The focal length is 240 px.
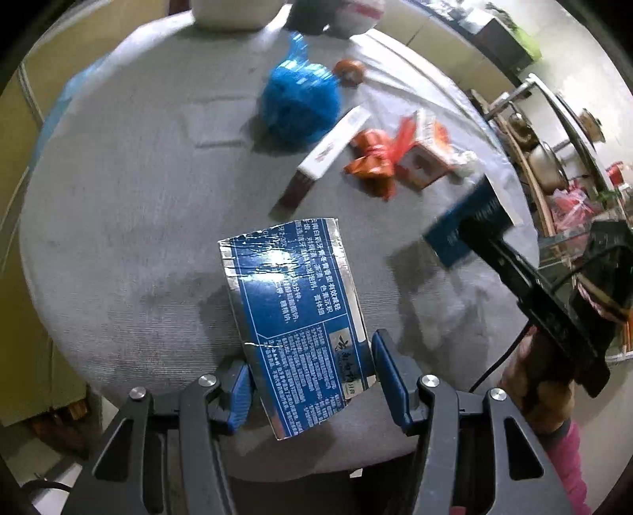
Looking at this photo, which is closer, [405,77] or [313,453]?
[313,453]

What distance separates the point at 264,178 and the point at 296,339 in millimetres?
129

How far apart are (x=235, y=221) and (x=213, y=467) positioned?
14.6cm

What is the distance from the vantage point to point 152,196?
0.140 m

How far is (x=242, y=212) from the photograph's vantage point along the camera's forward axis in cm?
16.1

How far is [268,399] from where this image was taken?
88mm

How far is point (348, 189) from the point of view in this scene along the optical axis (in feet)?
0.645

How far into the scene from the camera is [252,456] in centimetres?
12.0

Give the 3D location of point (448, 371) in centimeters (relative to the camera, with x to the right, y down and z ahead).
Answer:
(12.2, 9.1, 18.7)

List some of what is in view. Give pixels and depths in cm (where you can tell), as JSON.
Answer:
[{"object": "flattened blue carton", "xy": [293, 301], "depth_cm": 9.6}, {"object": "round grey-clothed table", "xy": [119, 190], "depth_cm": 13.1}, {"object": "orange bag", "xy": [372, 163], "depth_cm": 18.6}, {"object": "pink sleeve", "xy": [566, 448]}, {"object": "slim white box", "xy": [332, 147], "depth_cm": 14.3}]

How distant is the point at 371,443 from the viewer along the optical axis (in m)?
0.148

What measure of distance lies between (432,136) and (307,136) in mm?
128

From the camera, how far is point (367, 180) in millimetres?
207

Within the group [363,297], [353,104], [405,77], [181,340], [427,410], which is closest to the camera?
[427,410]

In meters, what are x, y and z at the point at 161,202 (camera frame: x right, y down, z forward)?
(-0.109, -0.049, 0.142)

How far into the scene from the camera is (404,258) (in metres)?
0.198

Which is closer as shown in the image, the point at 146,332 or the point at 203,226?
the point at 146,332

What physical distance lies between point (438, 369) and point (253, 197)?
0.683 ft
